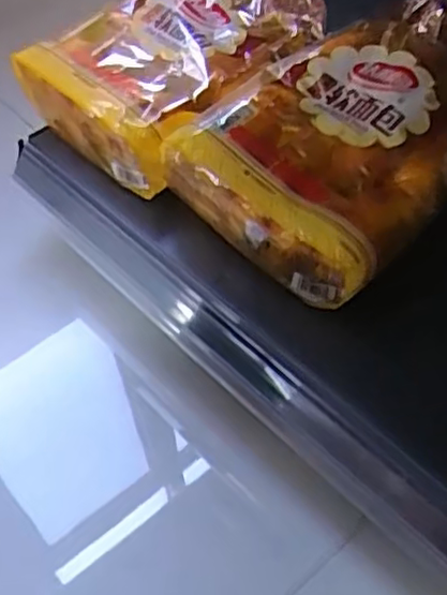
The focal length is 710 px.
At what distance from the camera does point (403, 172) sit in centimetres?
50.3

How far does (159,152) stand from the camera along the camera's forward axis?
536 millimetres

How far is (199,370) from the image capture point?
0.53 meters

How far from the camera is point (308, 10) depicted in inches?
25.43

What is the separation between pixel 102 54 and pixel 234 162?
0.19 meters

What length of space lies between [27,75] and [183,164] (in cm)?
19.4

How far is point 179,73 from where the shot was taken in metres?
0.58

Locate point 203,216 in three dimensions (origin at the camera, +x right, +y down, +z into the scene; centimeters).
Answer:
(-1.5, -6.1, 53.3)

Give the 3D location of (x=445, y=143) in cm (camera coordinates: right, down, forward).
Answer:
(15.9, -11.1, 51.2)

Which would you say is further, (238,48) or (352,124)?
(238,48)

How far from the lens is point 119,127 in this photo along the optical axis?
0.54m

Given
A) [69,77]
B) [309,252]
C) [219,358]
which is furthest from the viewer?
[69,77]

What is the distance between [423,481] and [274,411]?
0.359 feet

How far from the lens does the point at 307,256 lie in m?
0.47

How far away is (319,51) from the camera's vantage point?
21.50 inches

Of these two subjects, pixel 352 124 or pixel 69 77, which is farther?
pixel 69 77

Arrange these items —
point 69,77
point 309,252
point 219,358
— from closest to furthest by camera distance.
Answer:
point 309,252 < point 219,358 < point 69,77

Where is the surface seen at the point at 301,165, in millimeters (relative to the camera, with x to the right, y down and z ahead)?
(57, -96, 519)

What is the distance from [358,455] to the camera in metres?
0.46

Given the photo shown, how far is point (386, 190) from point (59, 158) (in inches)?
11.30

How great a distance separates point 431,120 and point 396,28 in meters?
0.10

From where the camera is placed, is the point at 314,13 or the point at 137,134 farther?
the point at 314,13

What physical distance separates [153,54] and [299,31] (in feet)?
0.43
